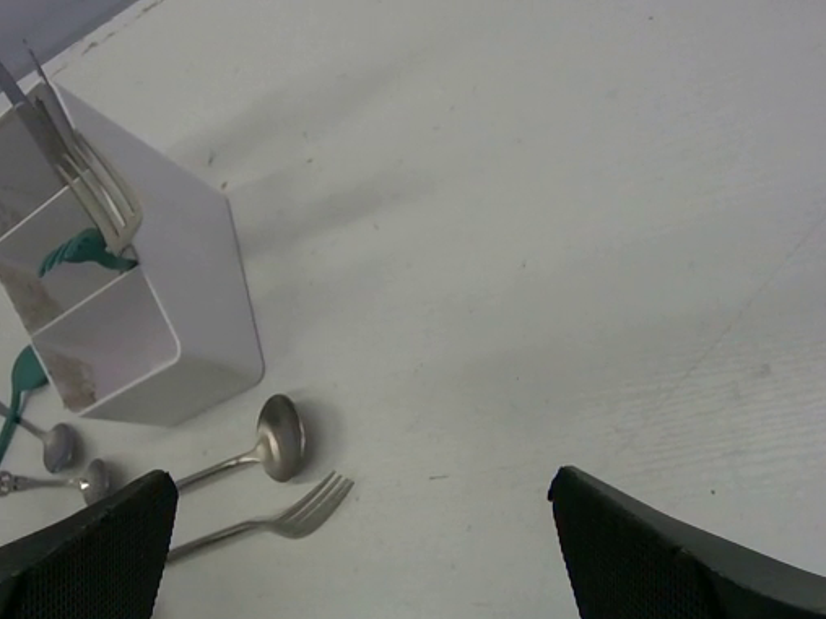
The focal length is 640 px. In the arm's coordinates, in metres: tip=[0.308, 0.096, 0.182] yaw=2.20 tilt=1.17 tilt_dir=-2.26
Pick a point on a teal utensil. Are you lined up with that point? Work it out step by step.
Teal utensil: pixel (26, 372)
Spot straight below the gripper: (560, 498)
Gap right in the image ≈ -0.401 m
Gap up in the image ≈ 0.107 m
Image right, in the arm's axes = (cos(yaw), sin(yaw)) = (cos(2.20), sin(2.20)) = (-0.589, 0.808)
Image up, in the arm's axes = (-sin(yaw), cos(yaw)) = (-0.808, -0.589)
Move = gap right · image right + gap up · image up = -0.401 · (-0.589, 0.808) + 0.107 · (-0.808, -0.589) = (0.150, -0.387) m
Target = tip + move = (0.308, 0.096) + (0.150, -0.387) = (0.458, -0.291) m
Distance to move = √(0.150² + (-0.387)²) = 0.415 m
Lined up (within 0.02 m)? 0.415 ≥ 0.02, so no
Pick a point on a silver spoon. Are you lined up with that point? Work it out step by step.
Silver spoon: pixel (59, 441)
Spot straight below the gripper: (560, 498)
Gap right in the image ≈ -0.349 m
Gap up in the image ≈ 0.050 m
Image right, in the arm's axes = (cos(yaw), sin(yaw)) = (cos(2.20), sin(2.20)) = (-0.589, 0.808)
Image up, in the arm's axes = (-sin(yaw), cos(yaw)) = (-0.808, -0.589)
Move = gap right · image right + gap up · image up = -0.349 · (-0.589, 0.808) + 0.050 · (-0.808, -0.589) = (0.165, -0.311) m
Target = tip + move = (0.308, 0.096) + (0.165, -0.311) = (0.473, -0.215) m
Distance to move = √(0.165² + (-0.311)²) = 0.352 m
Lined up (within 0.02 m)? 0.352 ≥ 0.02, so no
